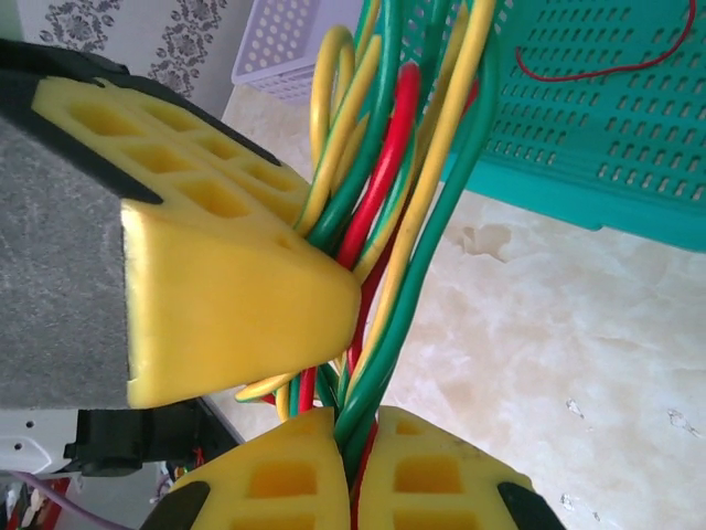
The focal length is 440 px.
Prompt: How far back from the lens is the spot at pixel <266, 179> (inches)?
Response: Estimated at 3.7 inches.

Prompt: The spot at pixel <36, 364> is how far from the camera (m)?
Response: It's 0.069 metres away.

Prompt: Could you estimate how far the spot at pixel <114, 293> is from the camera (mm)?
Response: The camera is 62 millimetres from the spot at pixel <114, 293>.

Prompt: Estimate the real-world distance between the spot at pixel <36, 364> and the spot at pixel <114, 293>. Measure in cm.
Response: Close to 2.2 centimetres.

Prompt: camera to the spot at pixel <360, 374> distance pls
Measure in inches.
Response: About 3.1 inches from the camera.

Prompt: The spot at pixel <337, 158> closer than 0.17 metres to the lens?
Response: Yes.

